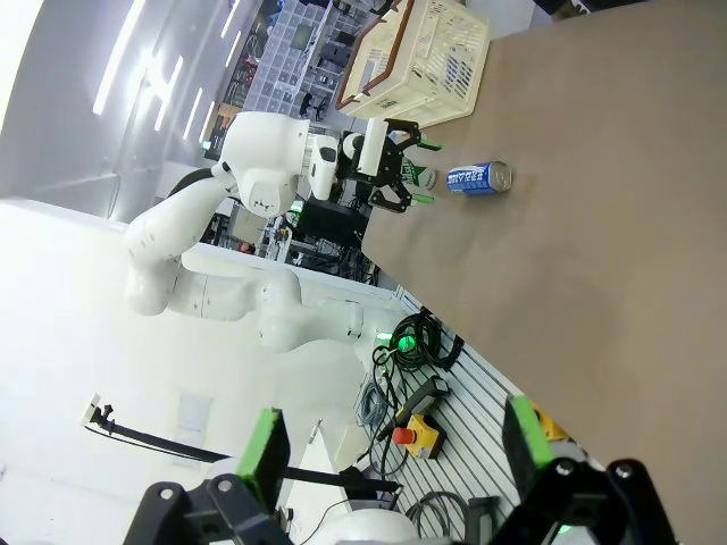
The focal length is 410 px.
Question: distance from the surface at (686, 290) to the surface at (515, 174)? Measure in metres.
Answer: about 0.41 metres

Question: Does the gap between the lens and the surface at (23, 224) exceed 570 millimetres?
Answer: yep

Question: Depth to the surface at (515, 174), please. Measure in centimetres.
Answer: about 68 centimetres

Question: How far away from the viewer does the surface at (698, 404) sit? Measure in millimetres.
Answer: about 279 millimetres

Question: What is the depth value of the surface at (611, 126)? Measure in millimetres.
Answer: about 454 millimetres

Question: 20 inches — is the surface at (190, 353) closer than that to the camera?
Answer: nope

